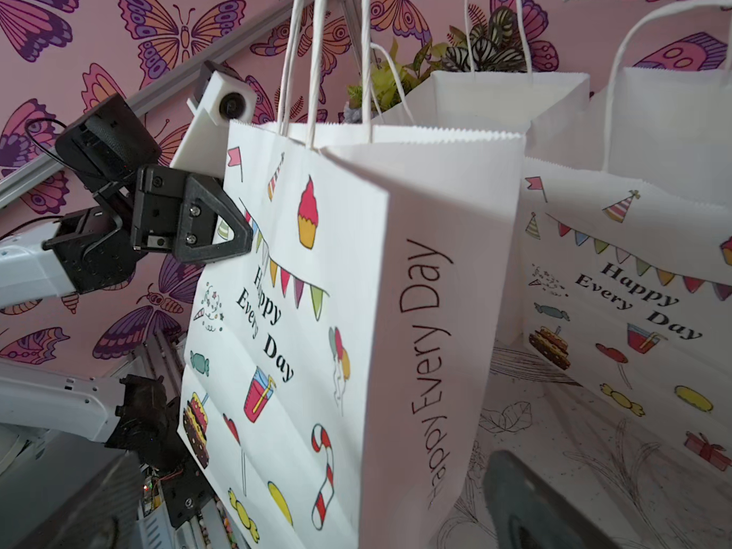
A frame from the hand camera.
pixel (423, 57) depth estimate: 64.4 centimetres
pixel (665, 506) range from camera: 37.5 centimetres
pixel (423, 57) → pixel (212, 301) length: 57.0 centimetres
further back: pixel (212, 301) or pixel (273, 15): Pixel (273, 15)
